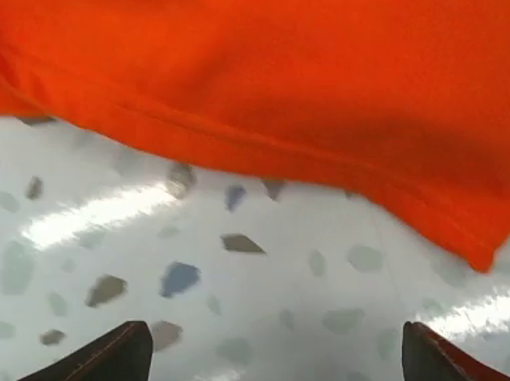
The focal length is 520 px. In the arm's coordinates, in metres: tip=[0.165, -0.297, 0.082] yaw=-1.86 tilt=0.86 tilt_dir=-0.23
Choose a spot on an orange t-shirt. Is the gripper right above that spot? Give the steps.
Orange t-shirt: pixel (429, 69)
Going straight down, the gripper lands at: (291, 312)
Error right in the image ≈ 0.049 m
Error up in the image ≈ 0.085 m
Image right, in the arm's axes = (cos(yaw), sin(yaw)) = (cos(-1.86), sin(-1.86)) = (-0.285, -0.958)
Image up, in the arm's axes = (-sin(yaw), cos(yaw)) = (0.958, -0.285)
Move = error right × image right + error up × image up = 0.049 × (-0.285, -0.958) + 0.085 × (0.958, -0.285) = (0.067, -0.071) m
New position = tip + move = (0.165, -0.297) + (0.067, -0.071) = (0.232, -0.368) m
Distance to move = √(0.067² + (-0.071)²) = 0.098 m
Lined up (within 0.02 m)? 0.098 ≥ 0.02, so no
